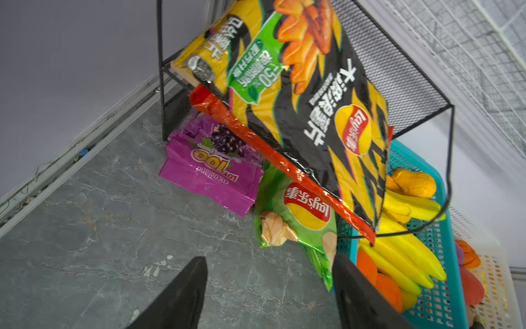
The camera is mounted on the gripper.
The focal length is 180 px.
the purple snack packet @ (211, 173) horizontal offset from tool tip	7 centimeters to the left
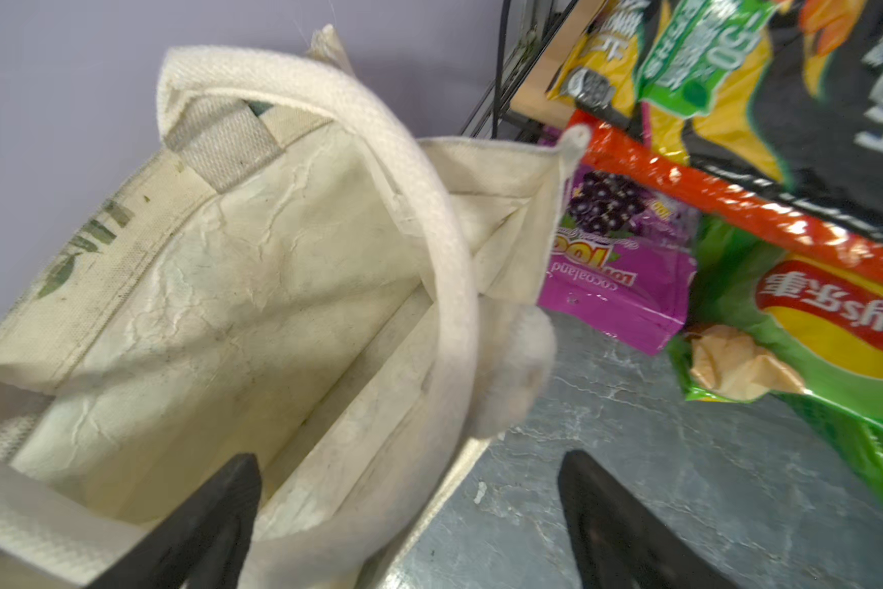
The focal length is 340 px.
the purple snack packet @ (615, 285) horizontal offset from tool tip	15 centimeters to the right
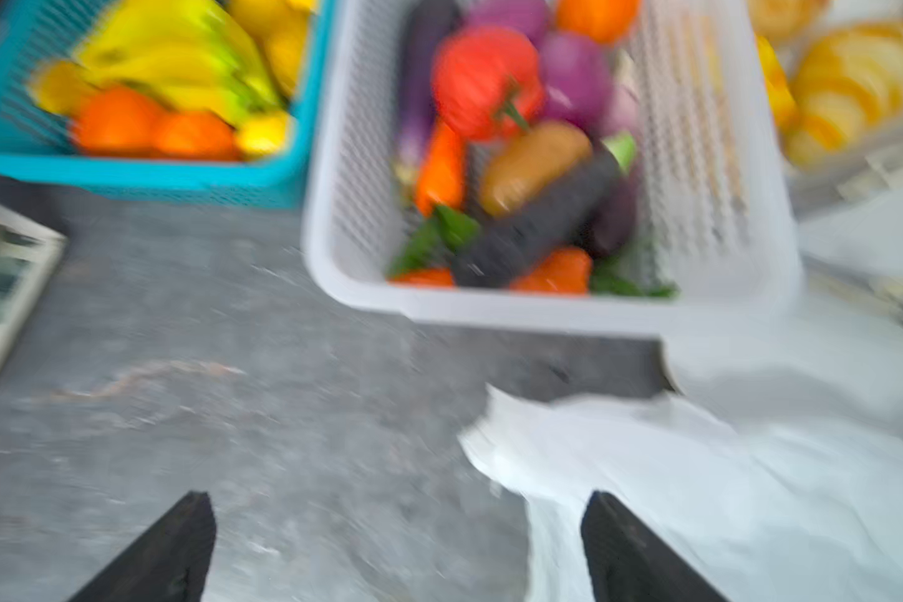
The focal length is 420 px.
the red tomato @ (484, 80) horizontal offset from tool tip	7 centimeters to the right
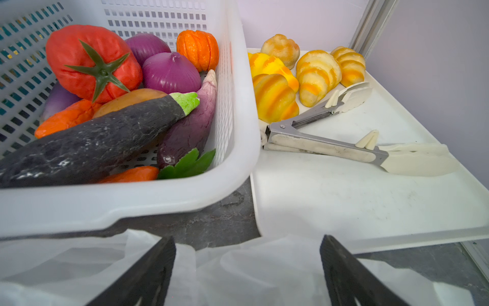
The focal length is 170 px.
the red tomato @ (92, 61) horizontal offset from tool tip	15 centimeters to the left
